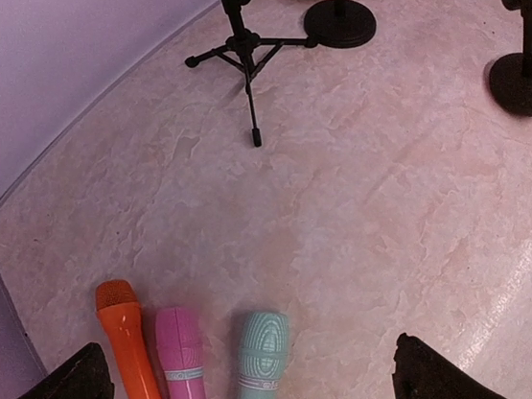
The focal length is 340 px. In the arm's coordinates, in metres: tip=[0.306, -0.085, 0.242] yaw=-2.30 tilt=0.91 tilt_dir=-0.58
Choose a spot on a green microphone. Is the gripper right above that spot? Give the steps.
Green microphone: at (264, 347)
Spot straight below the gripper: (298, 348)
Error right in the image ≈ -0.027 m
Error up in the image ≈ 0.003 m
Image right, in the arm's axes = (cos(yaw), sin(yaw)) = (cos(-2.30), sin(-2.30)) = (-0.666, -0.746)
Image up, in the arm's axes = (-sin(yaw), cos(yaw)) = (0.746, -0.666)
Move = error right * image right + error up * image up = -0.027 * (-0.666, -0.746) + 0.003 * (0.746, -0.666) = (0.020, 0.018) m
Goal = tip + move = (0.306, -0.085) + (0.020, 0.018) = (0.326, -0.067) m
Distance to move = sqrt(0.020^2 + 0.018^2) = 0.027 m
Lined up (within 0.02 m)? 0.027 >= 0.02, so no
